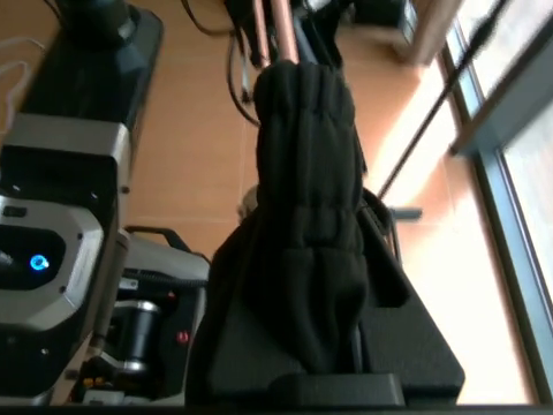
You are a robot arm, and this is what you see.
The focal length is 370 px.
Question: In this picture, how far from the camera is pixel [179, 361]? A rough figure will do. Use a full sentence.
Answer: Pixel [179, 361] has a depth from the camera of 0.9 m.

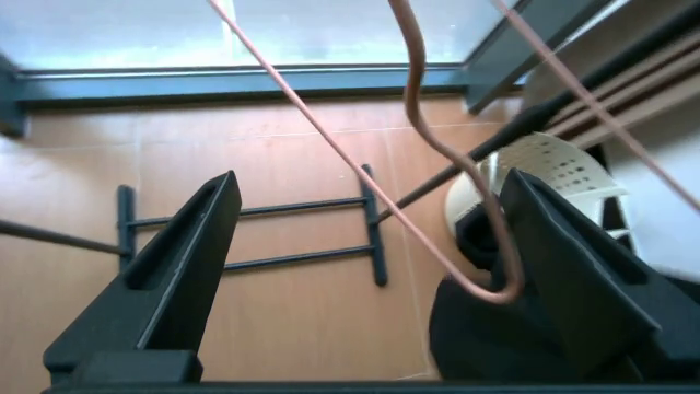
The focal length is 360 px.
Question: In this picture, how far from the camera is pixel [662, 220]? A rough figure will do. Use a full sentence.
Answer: Pixel [662, 220] has a depth from the camera of 1.2 m.

